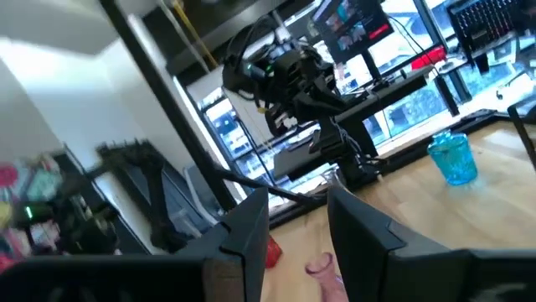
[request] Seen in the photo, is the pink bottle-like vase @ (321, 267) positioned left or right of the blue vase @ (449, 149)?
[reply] Left
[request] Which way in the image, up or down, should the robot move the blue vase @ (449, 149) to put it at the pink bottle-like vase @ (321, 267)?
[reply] Down
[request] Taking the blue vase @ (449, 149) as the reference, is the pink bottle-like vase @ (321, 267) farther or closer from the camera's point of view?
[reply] Closer
